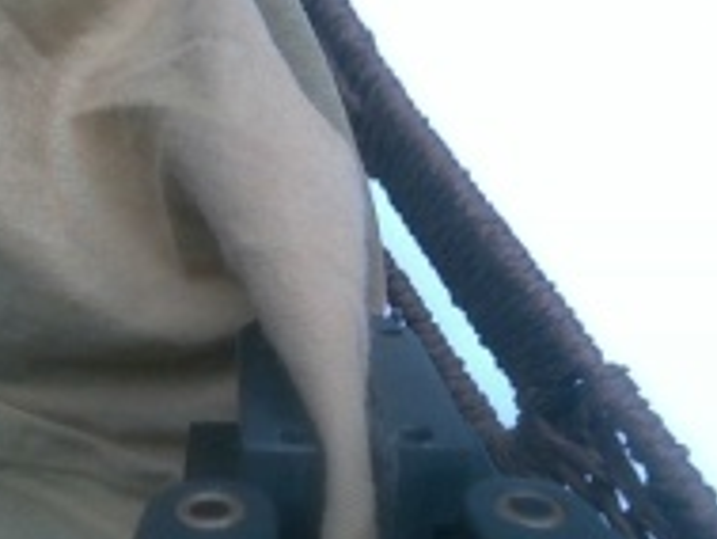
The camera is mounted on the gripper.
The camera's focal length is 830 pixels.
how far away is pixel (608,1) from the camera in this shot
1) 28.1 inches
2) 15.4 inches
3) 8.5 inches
2
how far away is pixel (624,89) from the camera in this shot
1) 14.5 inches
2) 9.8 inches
1
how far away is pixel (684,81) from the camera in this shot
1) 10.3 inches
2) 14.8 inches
2
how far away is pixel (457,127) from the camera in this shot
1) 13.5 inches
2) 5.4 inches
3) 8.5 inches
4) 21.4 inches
1
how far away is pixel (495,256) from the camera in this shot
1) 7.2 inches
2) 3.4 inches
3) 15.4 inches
1
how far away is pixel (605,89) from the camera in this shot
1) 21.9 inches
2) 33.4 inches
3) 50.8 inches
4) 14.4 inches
4
